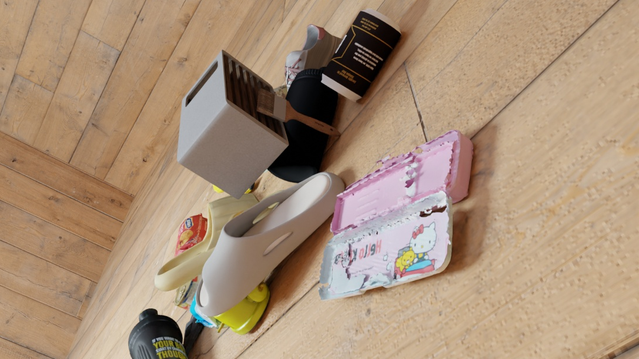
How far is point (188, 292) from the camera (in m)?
1.06
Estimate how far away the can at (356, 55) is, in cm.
81.7
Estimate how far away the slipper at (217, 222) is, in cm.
85.8
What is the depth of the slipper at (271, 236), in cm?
74.0
